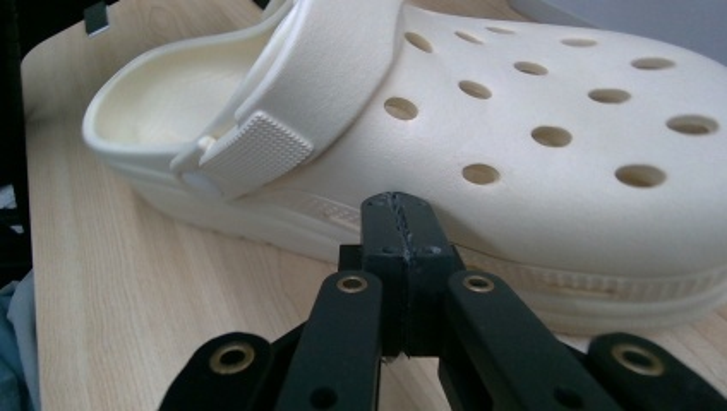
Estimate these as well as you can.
depth at the spot at pixel 189,199 - 17.0 cm.
the spot at pixel 702,202 distance from viewpoint - 8.4 cm.
the spot at pixel 112,303 farther than the spot at pixel 402,327 by - 9.8 cm.
farther one between the spot at pixel 475,264 and the spot at pixel 139,23 - The spot at pixel 139,23.
the spot at pixel 405,161 depth (from camera) - 10.1 cm.
